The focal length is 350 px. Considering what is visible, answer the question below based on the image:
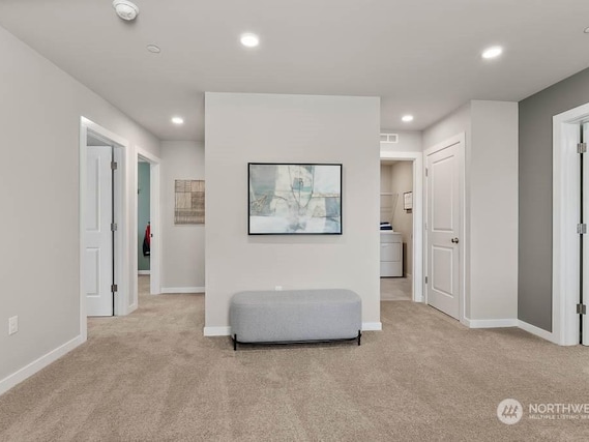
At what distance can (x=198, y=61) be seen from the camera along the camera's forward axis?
282cm

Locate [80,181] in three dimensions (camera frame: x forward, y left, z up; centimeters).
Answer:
(322, 197, 36)

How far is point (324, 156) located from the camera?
11.7 feet

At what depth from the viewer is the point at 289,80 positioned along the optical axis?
3.19 meters

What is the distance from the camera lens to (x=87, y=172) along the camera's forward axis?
13.6ft

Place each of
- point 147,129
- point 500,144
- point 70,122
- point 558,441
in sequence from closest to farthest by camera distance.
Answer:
point 558,441 < point 70,122 < point 500,144 < point 147,129

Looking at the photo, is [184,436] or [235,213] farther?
[235,213]

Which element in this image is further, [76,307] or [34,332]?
[76,307]

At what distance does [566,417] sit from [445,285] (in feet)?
7.73

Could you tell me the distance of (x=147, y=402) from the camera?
2.19m

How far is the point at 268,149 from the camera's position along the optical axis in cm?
351

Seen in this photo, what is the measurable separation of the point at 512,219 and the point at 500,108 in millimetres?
1207

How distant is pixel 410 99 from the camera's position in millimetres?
3719

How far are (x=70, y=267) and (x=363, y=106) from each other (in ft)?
10.4

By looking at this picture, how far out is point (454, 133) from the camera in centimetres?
409

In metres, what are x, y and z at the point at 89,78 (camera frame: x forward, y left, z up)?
(3.13, 1.83, 1.28)

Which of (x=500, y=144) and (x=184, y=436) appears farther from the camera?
(x=500, y=144)

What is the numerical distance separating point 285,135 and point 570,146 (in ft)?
8.66

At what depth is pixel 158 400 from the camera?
7.26 feet

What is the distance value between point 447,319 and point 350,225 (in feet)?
5.58

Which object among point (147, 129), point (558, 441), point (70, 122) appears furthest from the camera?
point (147, 129)

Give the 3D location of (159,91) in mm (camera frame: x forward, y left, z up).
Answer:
(3469, 1332, 1280)

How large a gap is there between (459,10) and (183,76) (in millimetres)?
2196
